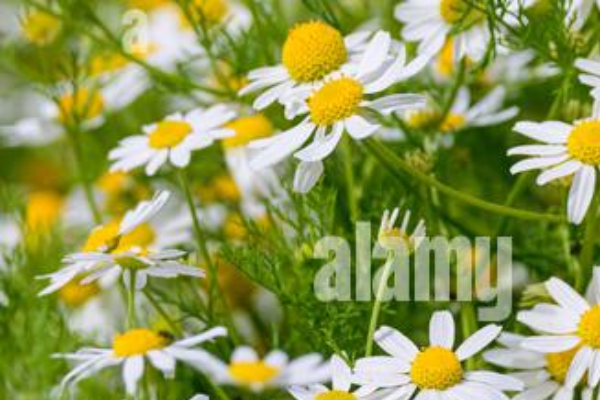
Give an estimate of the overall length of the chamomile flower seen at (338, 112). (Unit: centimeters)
2.4 cm
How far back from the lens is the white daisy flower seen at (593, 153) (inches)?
10.6 in
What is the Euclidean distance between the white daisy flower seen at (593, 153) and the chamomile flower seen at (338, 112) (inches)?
1.3 in
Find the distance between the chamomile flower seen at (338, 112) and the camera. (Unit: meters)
0.269 m
